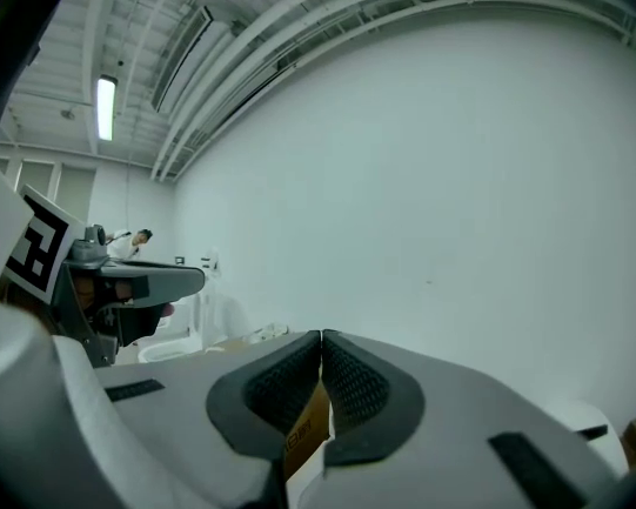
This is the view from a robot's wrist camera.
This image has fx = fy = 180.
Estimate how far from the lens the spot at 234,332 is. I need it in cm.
Approximately 138.8 centimetres

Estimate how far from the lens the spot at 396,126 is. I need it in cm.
Approximately 68.3 centimetres

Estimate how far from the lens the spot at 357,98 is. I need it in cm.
Approximately 78.5 centimetres

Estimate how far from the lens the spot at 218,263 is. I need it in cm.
Approximately 155.7 centimetres

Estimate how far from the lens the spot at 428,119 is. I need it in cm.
Approximately 59.7 centimetres

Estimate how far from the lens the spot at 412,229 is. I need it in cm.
Approximately 67.5 centimetres

